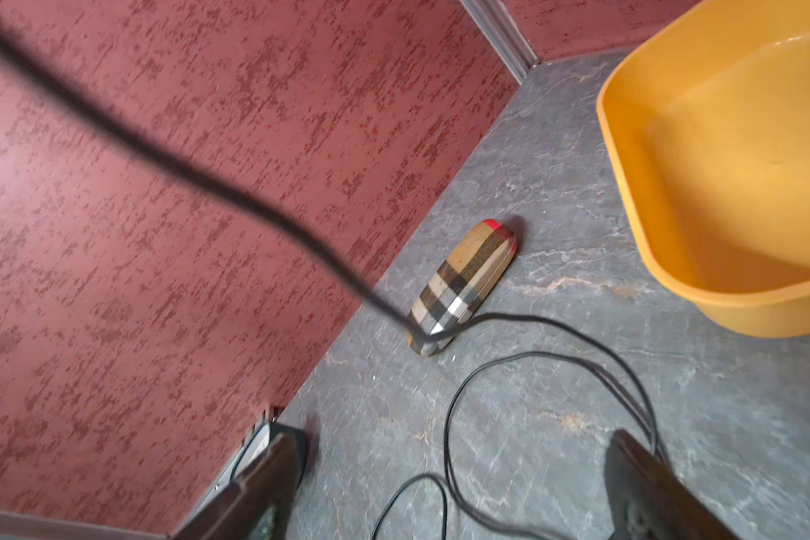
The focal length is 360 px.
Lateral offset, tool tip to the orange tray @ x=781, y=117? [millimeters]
right by 241

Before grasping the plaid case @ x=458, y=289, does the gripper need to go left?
No

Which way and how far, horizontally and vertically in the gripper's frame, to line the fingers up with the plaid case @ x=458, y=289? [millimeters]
right by 16; down by 114

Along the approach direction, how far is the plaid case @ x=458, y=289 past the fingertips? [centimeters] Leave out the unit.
25.3

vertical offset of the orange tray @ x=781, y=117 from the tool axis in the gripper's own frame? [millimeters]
up by 51

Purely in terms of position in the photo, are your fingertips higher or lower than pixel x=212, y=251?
Lower

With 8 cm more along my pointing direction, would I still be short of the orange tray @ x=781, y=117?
Yes

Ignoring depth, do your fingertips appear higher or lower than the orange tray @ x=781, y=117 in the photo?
Lower

